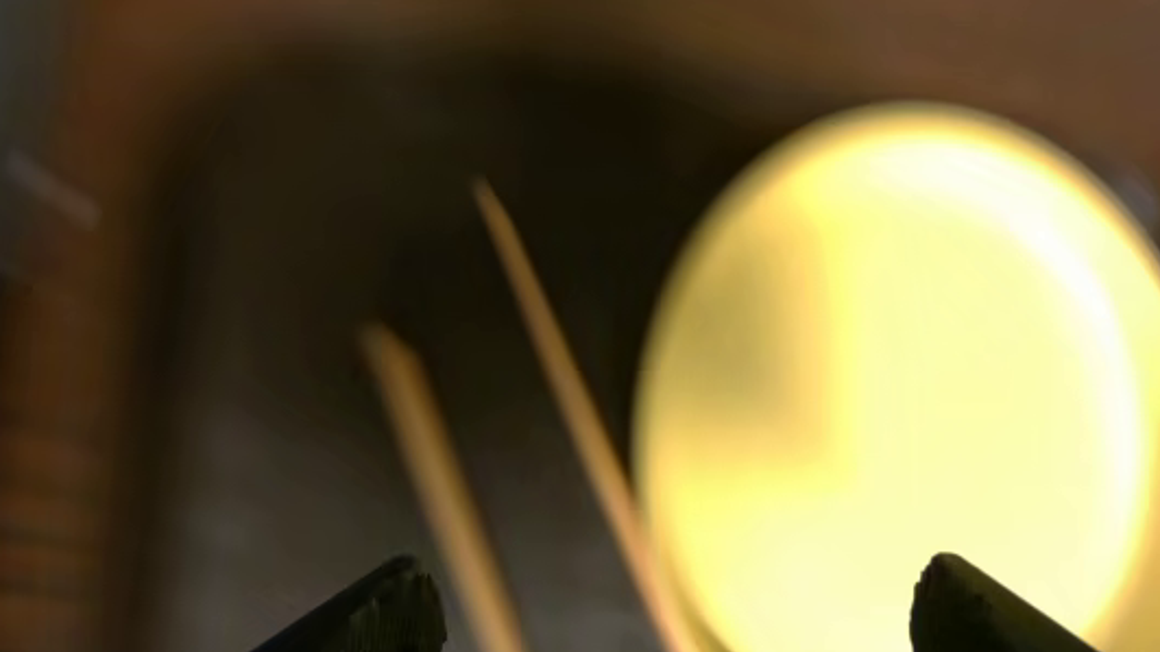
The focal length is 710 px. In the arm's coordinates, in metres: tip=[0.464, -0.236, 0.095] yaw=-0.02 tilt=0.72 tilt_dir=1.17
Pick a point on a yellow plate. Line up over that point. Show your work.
Yellow plate: at (925, 391)
Spot straight below the gripper: (546, 542)
Gap right in the image ≈ 0.116 m
Gap up in the image ≈ 0.045 m
Image right, in the arm's axes = (cos(yaw), sin(yaw)) = (cos(-0.02), sin(-0.02)) = (1.000, -0.020)
Image up, in the arm's axes = (-sin(yaw), cos(yaw)) = (0.020, 1.000)
Move = gap right × image right + gap up × image up = 0.116 × (1.000, -0.020) + 0.045 × (0.020, 1.000) = (0.117, 0.043) m
New position = tip + move = (0.464, -0.236) + (0.117, 0.043) = (0.581, -0.193) m
Length of the move = √(0.117² + 0.043²) = 0.125 m
Already lined up (within 0.02 m)? 0.125 ≥ 0.02, so no
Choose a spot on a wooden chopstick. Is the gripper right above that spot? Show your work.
Wooden chopstick: at (546, 334)
Spot straight below the gripper: (546, 542)
Gap right in the image ≈ -0.003 m
Gap up in the image ≈ 0.054 m
Image right, in the arm's axes = (cos(yaw), sin(yaw)) = (cos(-0.02), sin(-0.02)) = (1.000, -0.020)
Image up, in the arm's axes = (-sin(yaw), cos(yaw)) = (0.020, 1.000)
Move = gap right × image right + gap up × image up = -0.003 × (1.000, -0.020) + 0.054 × (0.020, 1.000) = (-0.002, 0.054) m
New position = tip + move = (0.464, -0.236) + (-0.002, 0.054) = (0.462, -0.182) m
Length of the move = √((-0.002)² + 0.054²) = 0.054 m
Lined up (within 0.02 m)? 0.054 ≥ 0.02, so no
